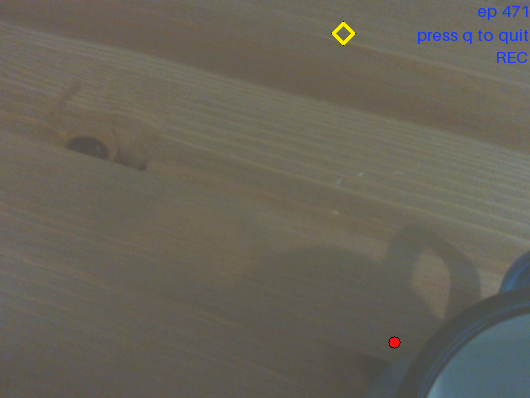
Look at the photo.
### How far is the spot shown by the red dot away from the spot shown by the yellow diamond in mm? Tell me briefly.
Somewhere around 152 millimetres.

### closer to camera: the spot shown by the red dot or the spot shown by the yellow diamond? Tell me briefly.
It looks like the spot shown by the red dot is nearer.

